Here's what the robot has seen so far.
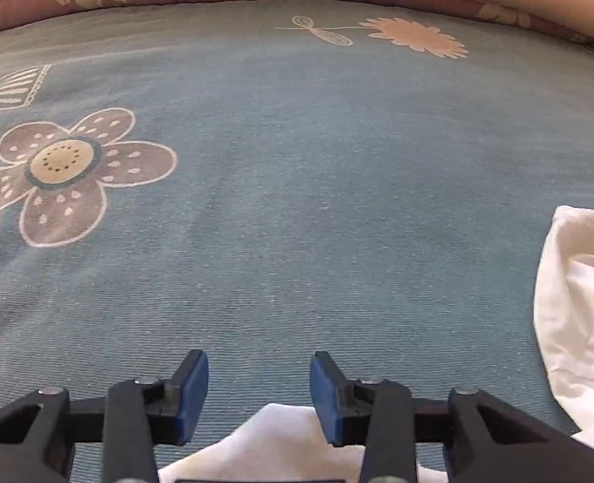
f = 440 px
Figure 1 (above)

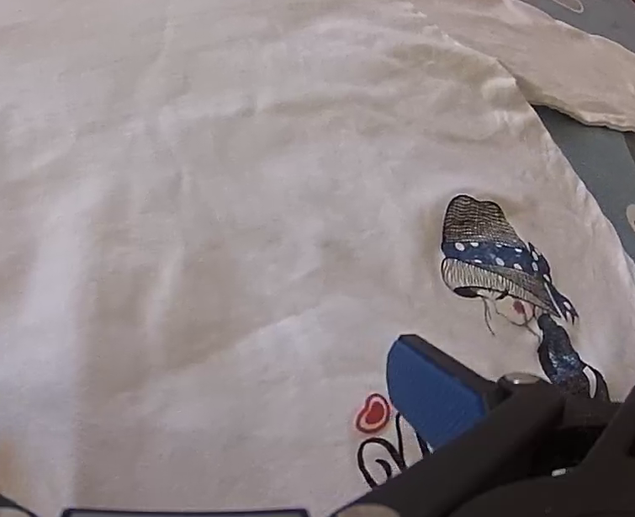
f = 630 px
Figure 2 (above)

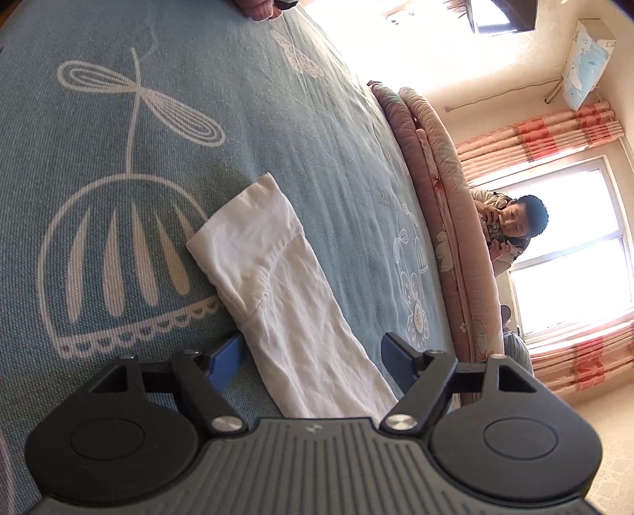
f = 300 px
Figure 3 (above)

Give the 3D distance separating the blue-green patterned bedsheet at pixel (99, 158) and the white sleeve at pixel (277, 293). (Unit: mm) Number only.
130
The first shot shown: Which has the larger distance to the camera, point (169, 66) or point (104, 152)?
point (169, 66)
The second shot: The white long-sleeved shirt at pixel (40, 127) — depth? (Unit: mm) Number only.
197
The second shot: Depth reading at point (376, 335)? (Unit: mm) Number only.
217
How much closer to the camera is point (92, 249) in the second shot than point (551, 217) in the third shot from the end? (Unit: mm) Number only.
105
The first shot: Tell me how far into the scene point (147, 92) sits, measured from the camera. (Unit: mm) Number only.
371
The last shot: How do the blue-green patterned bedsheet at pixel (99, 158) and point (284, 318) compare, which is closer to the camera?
blue-green patterned bedsheet at pixel (99, 158)
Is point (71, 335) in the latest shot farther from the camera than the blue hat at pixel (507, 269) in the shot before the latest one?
Nope
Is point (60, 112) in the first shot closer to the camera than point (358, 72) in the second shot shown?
Nope
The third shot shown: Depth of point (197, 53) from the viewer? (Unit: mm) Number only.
170
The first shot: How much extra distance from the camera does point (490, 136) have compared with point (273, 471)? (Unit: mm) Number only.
221
